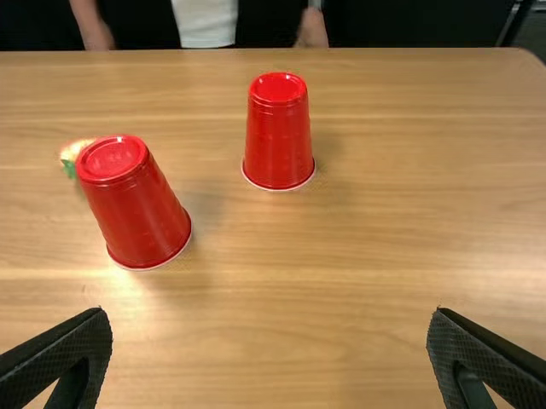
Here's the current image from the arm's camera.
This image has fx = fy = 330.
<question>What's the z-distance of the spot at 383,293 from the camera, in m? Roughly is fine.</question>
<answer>It's 0.32 m away.</answer>
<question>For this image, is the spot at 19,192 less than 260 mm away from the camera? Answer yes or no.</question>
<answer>no</answer>
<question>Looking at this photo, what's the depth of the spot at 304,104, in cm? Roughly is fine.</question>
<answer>That's 36 cm.</answer>
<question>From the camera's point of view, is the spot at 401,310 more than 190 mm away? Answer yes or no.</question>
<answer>yes</answer>
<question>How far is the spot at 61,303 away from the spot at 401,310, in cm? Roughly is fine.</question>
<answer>33 cm</answer>
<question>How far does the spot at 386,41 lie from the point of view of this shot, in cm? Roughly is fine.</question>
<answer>Depth: 91 cm.</answer>
